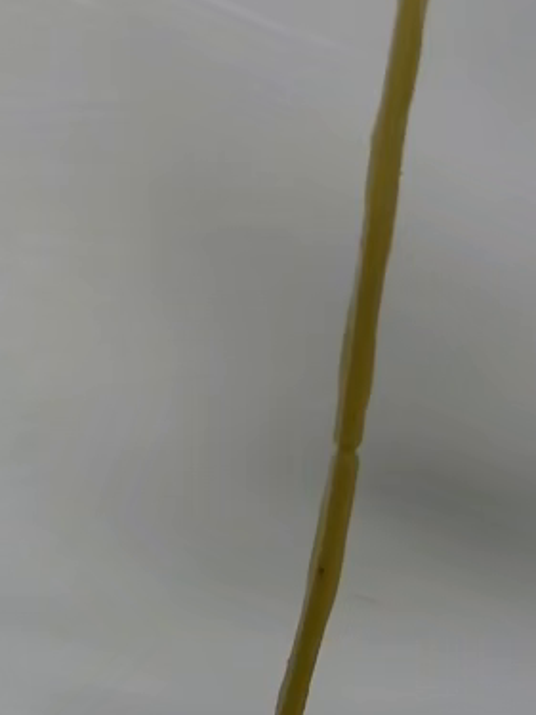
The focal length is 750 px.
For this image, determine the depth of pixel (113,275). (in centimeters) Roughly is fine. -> 19 cm
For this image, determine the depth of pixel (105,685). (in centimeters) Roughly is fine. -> 29 cm
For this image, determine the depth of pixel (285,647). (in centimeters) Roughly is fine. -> 28 cm
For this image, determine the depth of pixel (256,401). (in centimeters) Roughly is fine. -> 21 cm
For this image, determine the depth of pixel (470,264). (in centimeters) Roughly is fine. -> 19 cm
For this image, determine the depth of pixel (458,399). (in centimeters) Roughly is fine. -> 21 cm
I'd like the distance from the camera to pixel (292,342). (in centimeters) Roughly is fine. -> 20 cm
